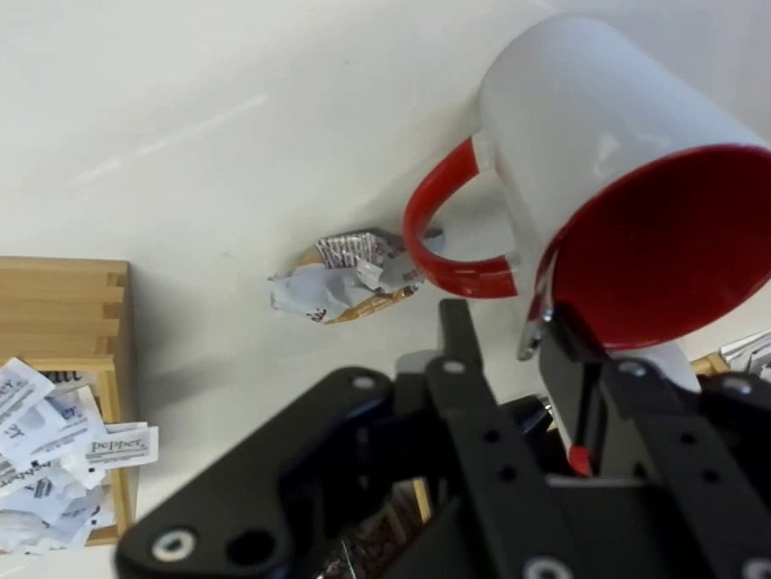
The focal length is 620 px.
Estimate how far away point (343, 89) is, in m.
0.259
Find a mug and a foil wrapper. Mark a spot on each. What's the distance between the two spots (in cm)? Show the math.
Mug: pixel (657, 197), depth ≈ 24.5 cm
Foil wrapper: pixel (353, 276), depth ≈ 30.1 cm
Offset across the image ≈ 12.7 cm
Depth offset = 30.1 - 24.5 = 5.6 cm
Distance = sqrt(offset across the image^2 + depth offset^2) = sqrt(12.7^2 + 5.6^2) = 13.9 cm
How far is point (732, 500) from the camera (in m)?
0.082
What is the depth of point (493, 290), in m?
0.238
